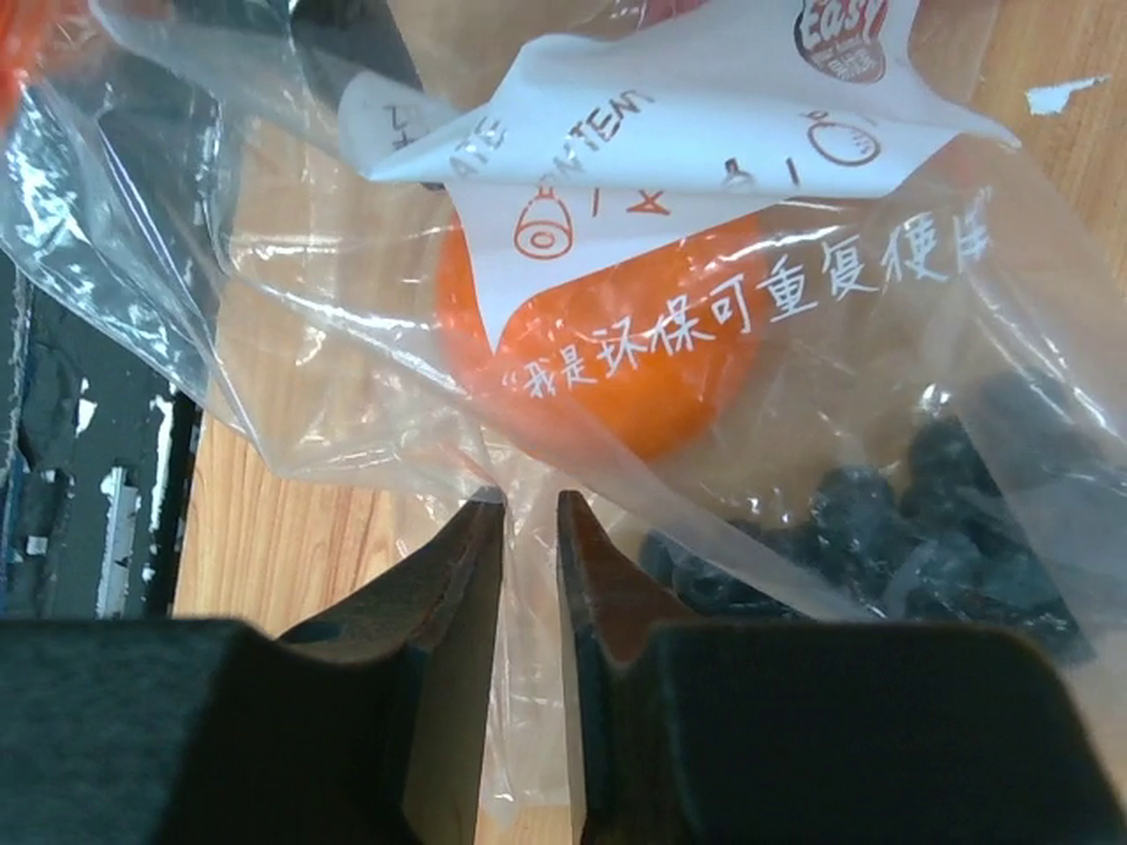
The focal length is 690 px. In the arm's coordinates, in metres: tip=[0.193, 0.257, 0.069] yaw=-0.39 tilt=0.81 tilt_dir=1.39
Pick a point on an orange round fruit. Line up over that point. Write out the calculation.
Orange round fruit: at (640, 347)
Spot straight below the gripper: (571, 472)
Offset right in the image ≈ 0.020 m
Offset up in the image ≈ 0.035 m
Image right, in the arm's axes = (cos(yaw), sin(yaw)) = (cos(-0.39), sin(-0.39)) = (0.925, -0.380)
Image up, in the arm's axes = (-sin(yaw), cos(yaw)) = (0.380, 0.925)
Move = offset right × image right + offset up × image up = 0.020 × (0.925, -0.380) + 0.035 × (0.380, 0.925) = (0.032, 0.025) m
Target = tip + move = (0.193, 0.257) + (0.032, 0.025) = (0.225, 0.282) m
Distance to move = √(0.032² + 0.025²) = 0.041 m
Lined up before moving (within 0.02 m)? 0.041 ≥ 0.02, so no
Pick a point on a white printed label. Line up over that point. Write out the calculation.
White printed label: at (733, 115)
Spot straight below the gripper: (571, 472)
Offset right in the image ≈ 0.039 m
Offset up in the image ≈ 0.063 m
Image right, in the arm's axes = (cos(yaw), sin(yaw)) = (cos(-0.39), sin(-0.39)) = (0.925, -0.380)
Image up, in the arm's axes = (-sin(yaw), cos(yaw)) = (0.380, 0.925)
Move = offset right × image right + offset up × image up = 0.039 × (0.925, -0.380) + 0.063 × (0.380, 0.925) = (0.060, 0.043) m
Target = tip + move = (0.193, 0.257) + (0.060, 0.043) = (0.253, 0.300) m
Distance to move = √(0.060² + 0.043²) = 0.074 m
Lined up before moving (within 0.02 m)? 0.074 ≥ 0.02, so no
